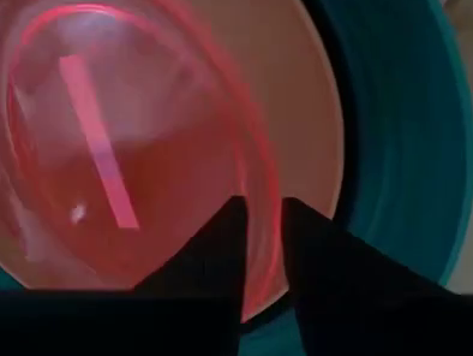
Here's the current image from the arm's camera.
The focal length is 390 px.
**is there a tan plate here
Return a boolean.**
true

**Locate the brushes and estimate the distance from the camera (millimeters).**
not visible

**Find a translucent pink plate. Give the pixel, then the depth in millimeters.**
<112, 135>, 161 mm

